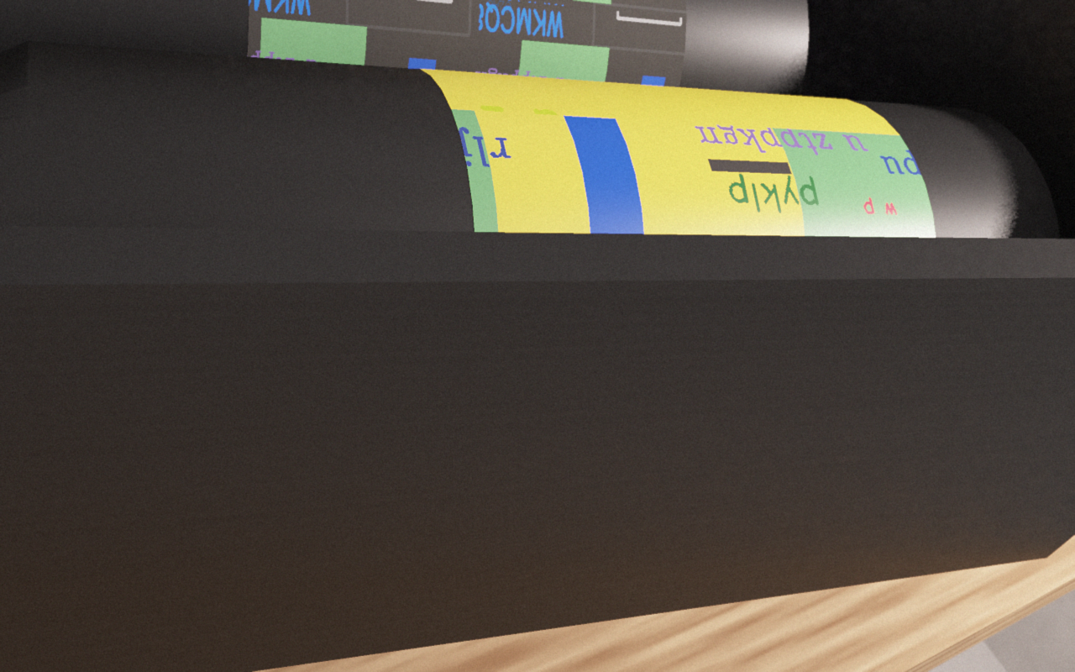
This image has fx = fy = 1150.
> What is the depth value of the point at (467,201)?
8.7 in.
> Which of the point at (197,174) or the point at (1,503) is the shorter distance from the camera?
The point at (1,503).
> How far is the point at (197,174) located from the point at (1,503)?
2.6 in.
